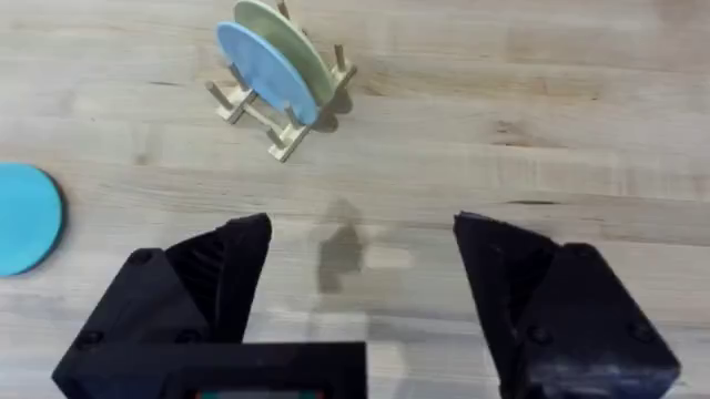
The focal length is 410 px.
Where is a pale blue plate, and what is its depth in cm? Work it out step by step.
Pixel: (270, 73)
Edge pixels: (219, 23), (315, 119)
Span in the image = √((315 - 219)² + (119 - 23)²) = 136 px
Physical span ≈ 11.1 cm
Distance from the camera = focal length · physical span / span in the image = 410 · 11.1 / 136 = 33.5 cm
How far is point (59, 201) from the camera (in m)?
0.412
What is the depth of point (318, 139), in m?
0.425
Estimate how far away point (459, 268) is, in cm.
40.6
